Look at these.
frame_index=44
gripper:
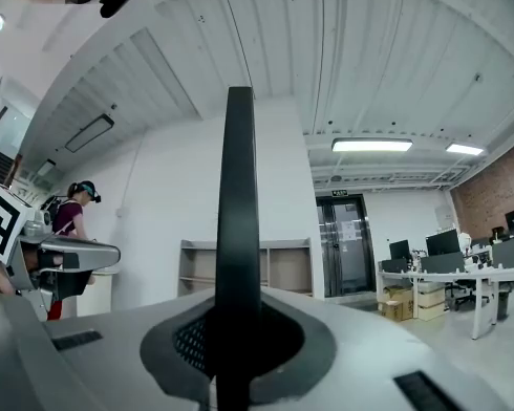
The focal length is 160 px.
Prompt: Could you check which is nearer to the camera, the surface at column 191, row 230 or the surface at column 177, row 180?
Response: the surface at column 191, row 230

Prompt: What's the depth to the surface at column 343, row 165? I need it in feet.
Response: 13.9 feet

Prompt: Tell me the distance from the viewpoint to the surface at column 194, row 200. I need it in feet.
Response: 6.5 feet

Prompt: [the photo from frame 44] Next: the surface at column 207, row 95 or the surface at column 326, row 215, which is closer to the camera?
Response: the surface at column 207, row 95

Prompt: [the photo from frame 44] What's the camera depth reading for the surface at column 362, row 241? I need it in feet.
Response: 16.6 feet

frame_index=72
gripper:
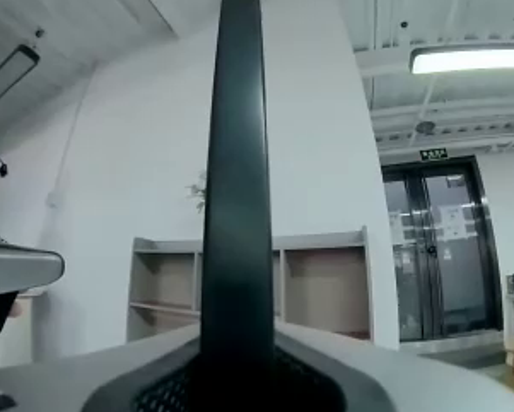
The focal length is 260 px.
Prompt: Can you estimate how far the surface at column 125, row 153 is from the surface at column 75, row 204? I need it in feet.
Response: 2.5 feet

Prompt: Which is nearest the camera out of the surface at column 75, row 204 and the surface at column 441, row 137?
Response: the surface at column 75, row 204

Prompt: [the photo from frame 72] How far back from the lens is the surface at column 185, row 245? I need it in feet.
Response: 5.3 feet

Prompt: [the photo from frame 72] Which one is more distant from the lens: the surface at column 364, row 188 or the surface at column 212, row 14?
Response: the surface at column 212, row 14

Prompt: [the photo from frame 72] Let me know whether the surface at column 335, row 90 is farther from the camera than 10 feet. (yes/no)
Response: no

